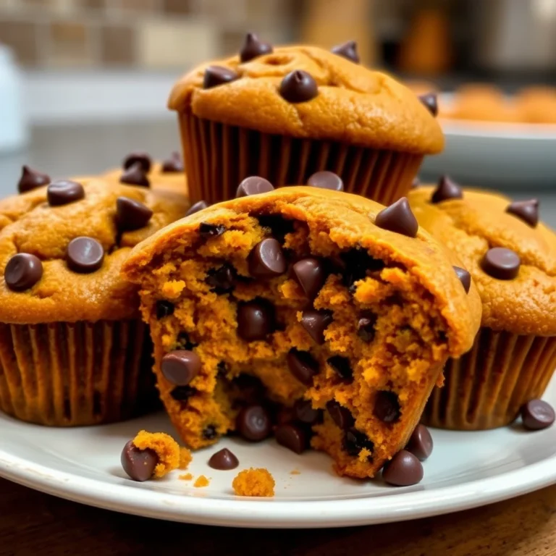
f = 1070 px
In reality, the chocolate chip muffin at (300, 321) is 7.3 cm wide.
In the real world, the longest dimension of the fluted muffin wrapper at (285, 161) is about 5.9 cm.
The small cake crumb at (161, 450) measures 1.1 cm across.
